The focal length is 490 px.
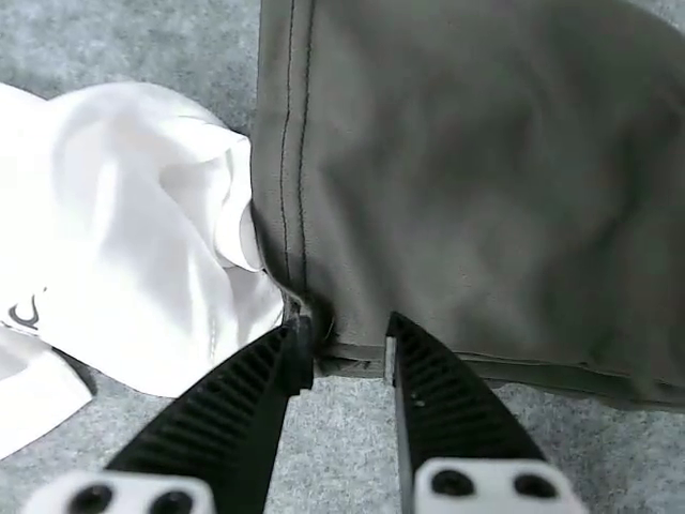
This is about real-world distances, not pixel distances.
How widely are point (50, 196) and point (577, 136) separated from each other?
0.573 ft

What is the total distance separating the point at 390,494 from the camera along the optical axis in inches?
8.50

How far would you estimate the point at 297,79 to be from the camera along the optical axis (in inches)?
6.76

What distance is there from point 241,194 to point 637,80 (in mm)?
148

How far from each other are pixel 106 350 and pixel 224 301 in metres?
0.041

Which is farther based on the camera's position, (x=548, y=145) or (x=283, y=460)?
(x=283, y=460)

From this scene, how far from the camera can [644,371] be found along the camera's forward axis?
19.2 centimetres

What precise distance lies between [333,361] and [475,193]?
86mm

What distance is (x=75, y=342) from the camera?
0.158 m

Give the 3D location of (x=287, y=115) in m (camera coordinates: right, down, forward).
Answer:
(-0.015, -0.048, 0.171)

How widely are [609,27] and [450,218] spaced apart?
86mm

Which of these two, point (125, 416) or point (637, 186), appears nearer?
point (637, 186)

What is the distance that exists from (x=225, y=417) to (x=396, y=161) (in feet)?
0.383

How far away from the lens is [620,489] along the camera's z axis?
0.692 feet

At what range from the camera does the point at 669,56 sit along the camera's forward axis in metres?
0.173

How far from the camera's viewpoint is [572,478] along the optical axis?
21.1 cm

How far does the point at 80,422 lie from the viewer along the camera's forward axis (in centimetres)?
21.9

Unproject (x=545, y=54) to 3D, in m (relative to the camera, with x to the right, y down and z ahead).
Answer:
(0.076, -0.070, 0.174)

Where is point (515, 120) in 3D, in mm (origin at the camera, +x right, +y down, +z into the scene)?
(67, -48, 177)

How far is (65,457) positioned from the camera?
22.2cm
